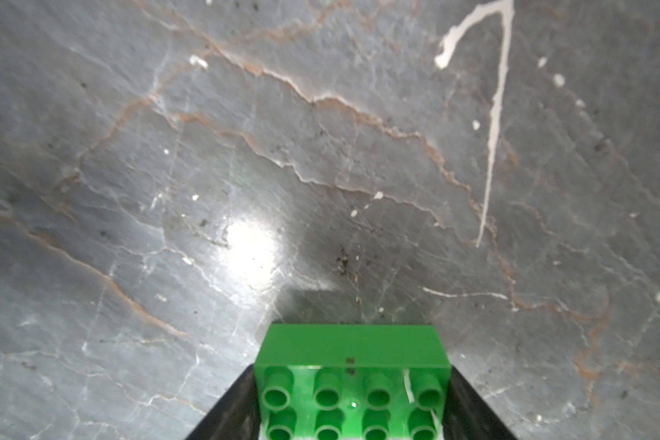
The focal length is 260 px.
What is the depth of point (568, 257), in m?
0.091
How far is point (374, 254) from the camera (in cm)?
8.9
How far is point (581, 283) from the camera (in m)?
0.094
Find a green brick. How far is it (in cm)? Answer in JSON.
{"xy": [338, 377], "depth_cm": 8.2}
